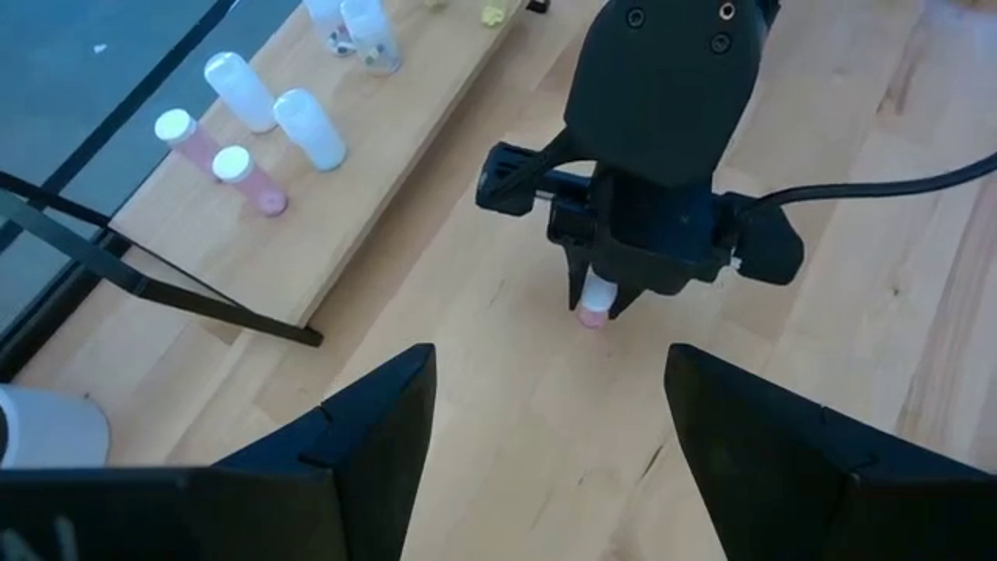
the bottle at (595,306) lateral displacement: right: 5.2 centimeters
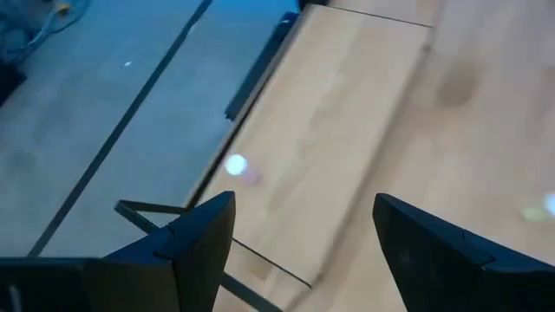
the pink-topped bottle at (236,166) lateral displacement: left: 6.6 centimeters
